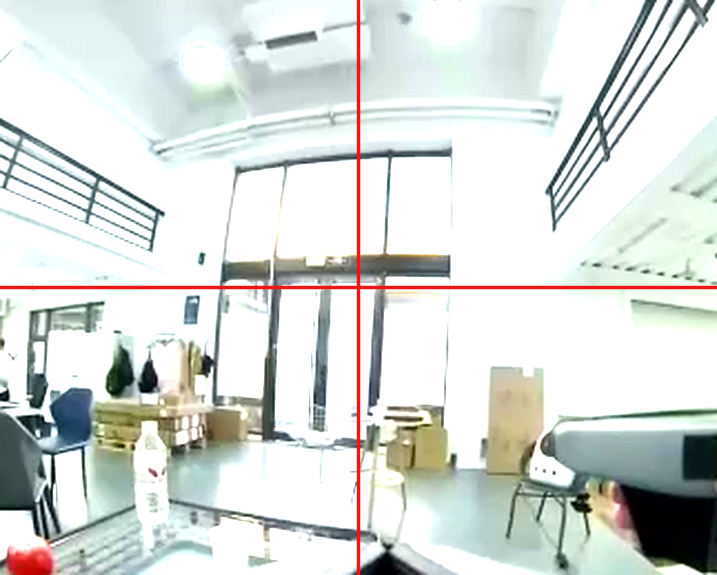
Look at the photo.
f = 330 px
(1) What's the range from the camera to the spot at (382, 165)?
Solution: The spot at (382, 165) lies at roughly 5.24m from the camera.
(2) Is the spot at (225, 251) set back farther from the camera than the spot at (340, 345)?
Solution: yep
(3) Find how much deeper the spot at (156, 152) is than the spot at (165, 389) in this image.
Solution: In this image, the spot at (156, 152) is behind the spot at (165, 389) by roughly 1.35m.
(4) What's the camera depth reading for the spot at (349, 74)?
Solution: The spot at (349, 74) sits 4.83m from the camera.
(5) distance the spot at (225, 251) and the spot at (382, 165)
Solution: Measured point to point, the spot at (225, 251) and the spot at (382, 165) are 2.74m apart.
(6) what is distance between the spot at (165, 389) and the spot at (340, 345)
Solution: As the crow flies, the spot at (165, 389) to the spot at (340, 345) is 2.44m.
